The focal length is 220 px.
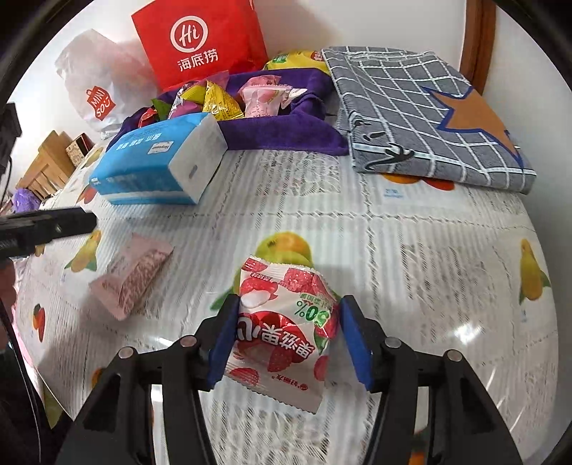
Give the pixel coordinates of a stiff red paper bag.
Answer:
(204, 39)

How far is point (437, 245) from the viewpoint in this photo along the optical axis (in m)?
0.14

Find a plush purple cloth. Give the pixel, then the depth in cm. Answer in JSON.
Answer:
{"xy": [279, 132], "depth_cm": 20.1}

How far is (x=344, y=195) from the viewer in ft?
0.58

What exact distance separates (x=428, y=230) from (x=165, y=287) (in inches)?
8.31

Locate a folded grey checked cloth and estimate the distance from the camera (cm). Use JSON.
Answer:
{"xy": [422, 114], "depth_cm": 20.4}

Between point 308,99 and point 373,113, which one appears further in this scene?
point 308,99

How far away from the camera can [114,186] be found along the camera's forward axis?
0.580ft

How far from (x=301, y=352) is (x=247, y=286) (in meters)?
0.04

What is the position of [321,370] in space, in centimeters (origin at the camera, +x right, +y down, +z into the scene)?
(1.4, 6.1, 9.1)

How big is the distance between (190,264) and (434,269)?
18.4 centimetres

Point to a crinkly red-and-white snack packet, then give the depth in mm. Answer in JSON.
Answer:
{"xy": [282, 333], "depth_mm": 94}

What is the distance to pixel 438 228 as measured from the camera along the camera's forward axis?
0.15 metres

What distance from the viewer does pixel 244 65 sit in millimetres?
300

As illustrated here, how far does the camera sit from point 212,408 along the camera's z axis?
0.10m

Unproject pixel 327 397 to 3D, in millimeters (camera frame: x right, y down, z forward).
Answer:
(21, 89, 102)

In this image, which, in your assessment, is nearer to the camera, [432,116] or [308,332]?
[308,332]

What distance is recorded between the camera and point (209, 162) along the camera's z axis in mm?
199

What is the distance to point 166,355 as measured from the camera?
6.2cm

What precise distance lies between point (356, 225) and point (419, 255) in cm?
5.4

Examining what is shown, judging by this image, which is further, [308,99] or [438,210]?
[308,99]
